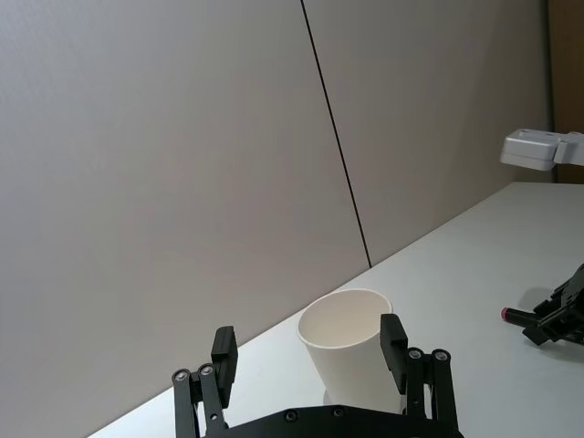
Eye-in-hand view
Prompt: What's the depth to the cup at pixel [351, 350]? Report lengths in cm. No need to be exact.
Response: about 28 cm

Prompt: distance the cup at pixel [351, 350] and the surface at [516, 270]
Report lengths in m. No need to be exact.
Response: about 0.34 m

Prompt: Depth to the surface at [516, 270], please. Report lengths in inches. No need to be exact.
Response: about 20 in

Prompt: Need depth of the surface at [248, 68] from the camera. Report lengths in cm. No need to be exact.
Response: about 48 cm

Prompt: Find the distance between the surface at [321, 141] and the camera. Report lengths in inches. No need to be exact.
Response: about 21 in

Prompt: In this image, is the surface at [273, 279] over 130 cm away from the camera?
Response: no

